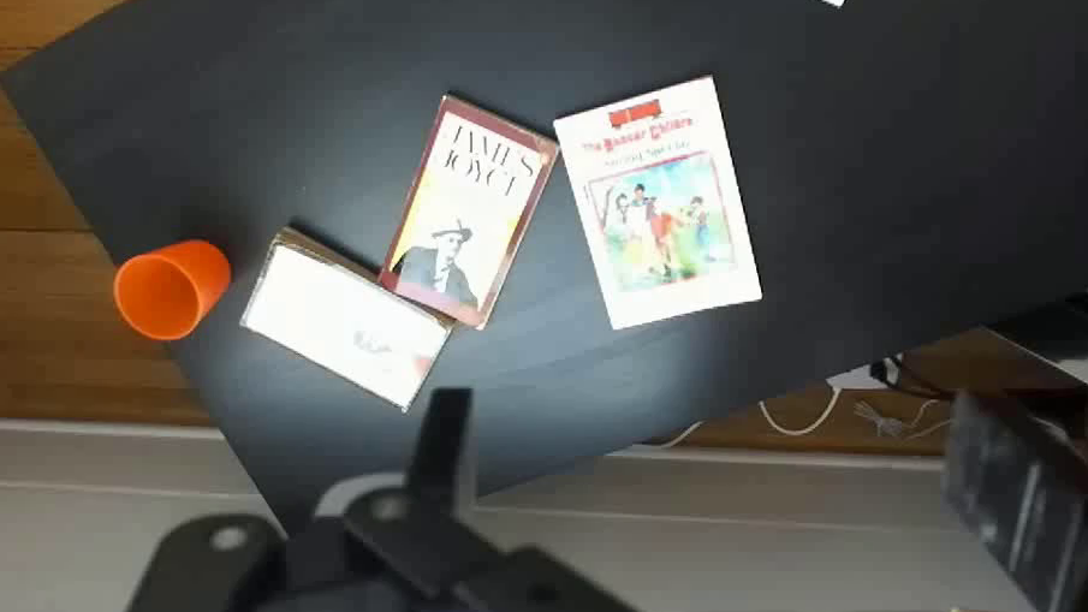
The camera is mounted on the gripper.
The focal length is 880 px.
Horizontal position check: is the picture cover @ 646,146 right or left of the orange cup in the image?
Right.
Is the picture cover @ 646,146 too wide for the robot's fingers, which open to 10 centimeters?
Yes.
Relative to the photo, should the picture cover @ 646,146 be pushed down or up so it arrives at the orange cup?
Down.
